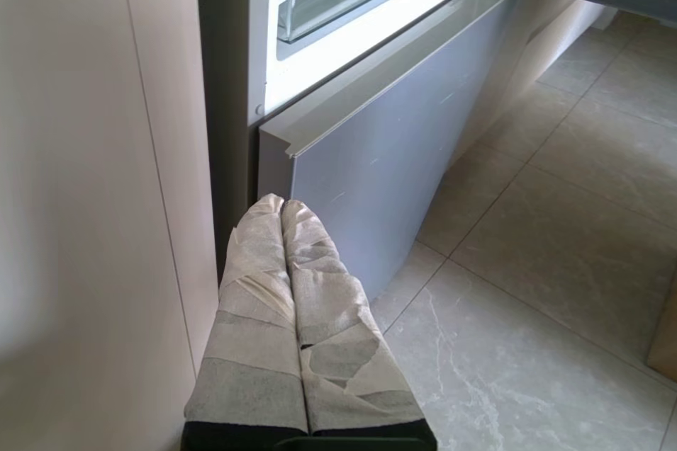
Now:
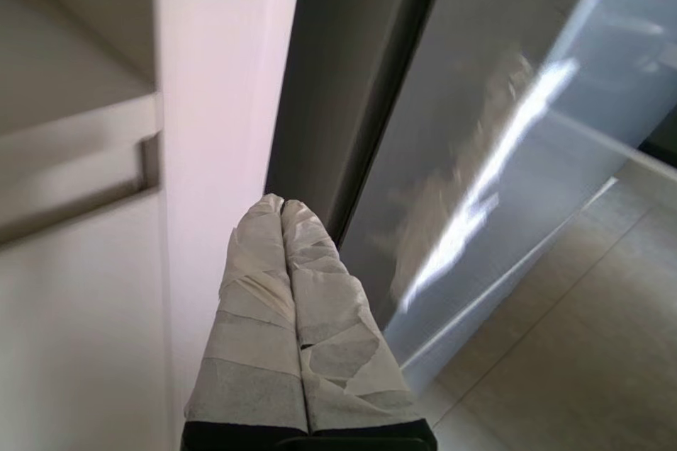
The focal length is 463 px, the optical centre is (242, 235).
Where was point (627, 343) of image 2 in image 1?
[596, 185]
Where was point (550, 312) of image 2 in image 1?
[522, 171]
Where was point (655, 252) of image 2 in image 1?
[613, 104]
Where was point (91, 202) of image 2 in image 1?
out of view
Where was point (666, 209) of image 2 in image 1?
[619, 66]
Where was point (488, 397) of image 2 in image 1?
[474, 251]
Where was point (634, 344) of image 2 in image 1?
[602, 185]
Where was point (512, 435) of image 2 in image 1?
[500, 279]
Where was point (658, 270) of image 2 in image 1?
[618, 120]
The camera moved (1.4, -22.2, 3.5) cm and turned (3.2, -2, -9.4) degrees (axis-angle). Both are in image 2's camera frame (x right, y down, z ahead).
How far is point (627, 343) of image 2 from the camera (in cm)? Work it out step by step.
Match in image 1: (596, 185)
Lens distortion: small
Without the rotation = (596, 185) rotated by (-3.2, 2, 9.4) degrees = (623, 271)
Disparity in y = 271 - 343 = -72 px
Pixels from centre = 271 - 235 = 36 px
Depth = (focal length * move down - pixels from centre * move ahead) / disparity = (463 * (-22.2) - 36 * 3.5) / (-72) = (-10278.6 - 126) / (-72) = -10404.6 / (-72) = 144.5 cm
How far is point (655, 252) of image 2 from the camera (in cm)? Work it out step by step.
Match in image 1: (613, 104)
Lens distortion: small
Without the rotation = (613, 104) rotated by (-3.2, 2, 9.4) degrees = (651, 192)
Disparity in y = 192 - 252 = -60 px
Pixels from centre = 192 - 235 = -43 px
Depth = (focal length * move down - pixels from centre * move ahead) / disparity = (463 * (-22.2) - (-43) * 3.5) / (-60) = (-10278.6 - (-150.5)) / (-60) = -10128.1 / (-60) = 168.8 cm
